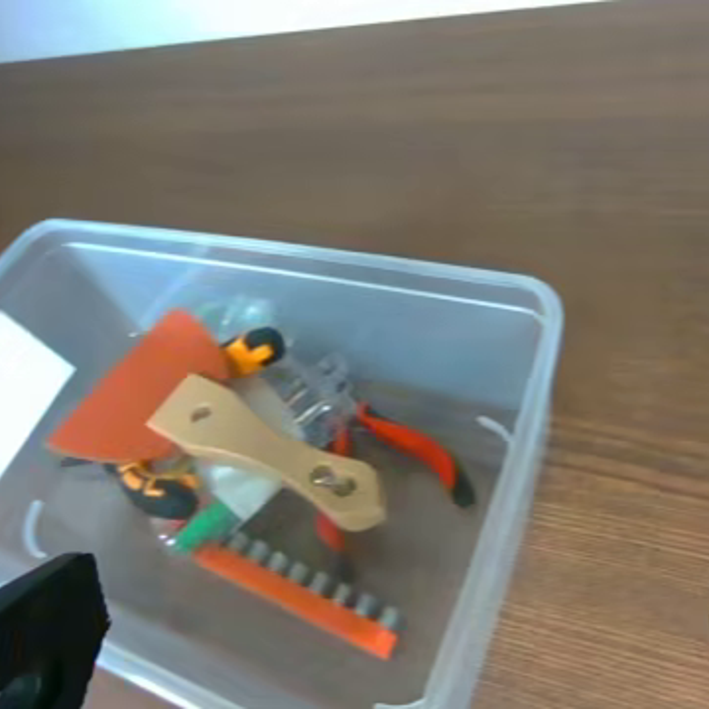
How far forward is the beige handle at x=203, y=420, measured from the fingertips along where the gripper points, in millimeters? around 191 mm
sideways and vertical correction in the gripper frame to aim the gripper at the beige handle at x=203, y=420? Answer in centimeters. left 9.6 cm, down 8.5 cm
